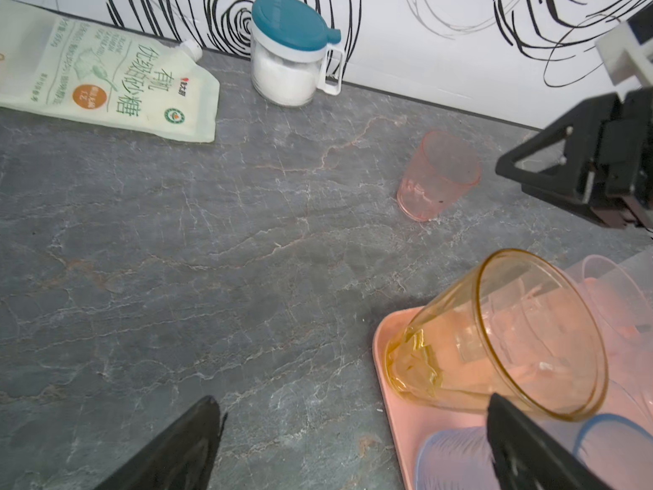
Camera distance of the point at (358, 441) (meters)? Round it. About 0.22 meters from the camera.
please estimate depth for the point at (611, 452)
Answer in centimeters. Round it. Around 12 centimeters.
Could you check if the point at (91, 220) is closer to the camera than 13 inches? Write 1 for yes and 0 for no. 1
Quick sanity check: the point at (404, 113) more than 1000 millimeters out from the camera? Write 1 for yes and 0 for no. 0
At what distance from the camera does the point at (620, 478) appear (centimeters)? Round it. Looks like 11 centimeters.
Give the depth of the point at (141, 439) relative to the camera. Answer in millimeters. Maybe 194 millimeters.
